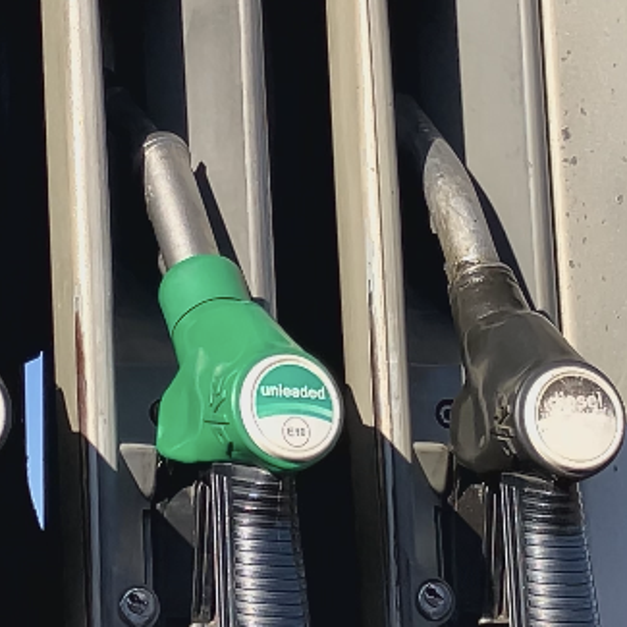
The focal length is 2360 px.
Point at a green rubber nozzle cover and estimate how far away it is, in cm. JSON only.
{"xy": [238, 377], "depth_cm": 107.9}
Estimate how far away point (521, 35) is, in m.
1.262
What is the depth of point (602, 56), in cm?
129.5
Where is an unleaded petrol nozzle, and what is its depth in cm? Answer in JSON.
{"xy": [228, 402], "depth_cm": 108.4}
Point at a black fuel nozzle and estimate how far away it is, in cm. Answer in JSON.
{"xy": [506, 340], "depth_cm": 113.4}
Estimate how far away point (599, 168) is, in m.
1.280
